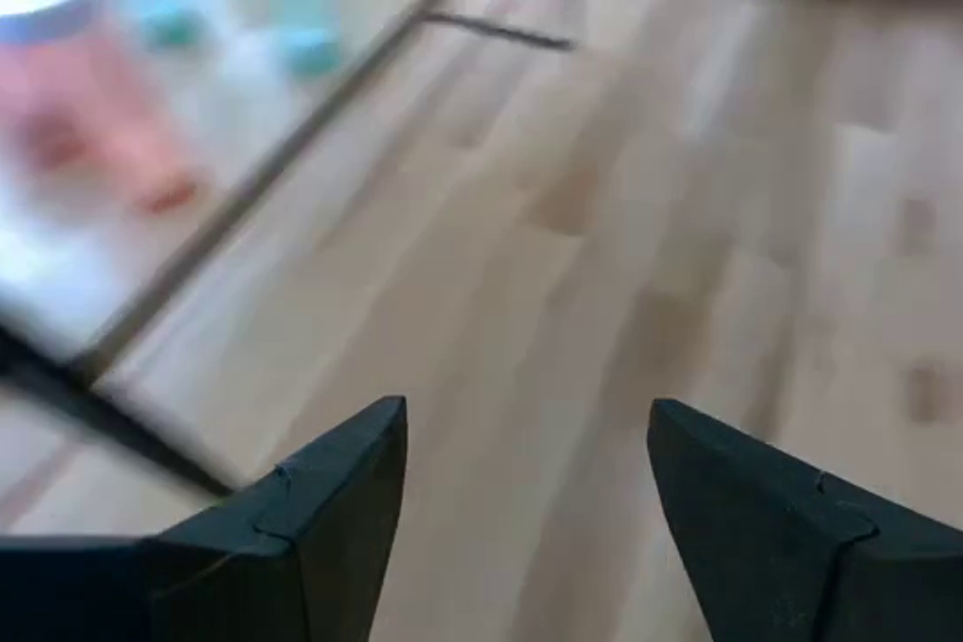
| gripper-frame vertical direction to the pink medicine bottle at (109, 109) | up |
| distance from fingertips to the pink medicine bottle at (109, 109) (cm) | 18.7 |
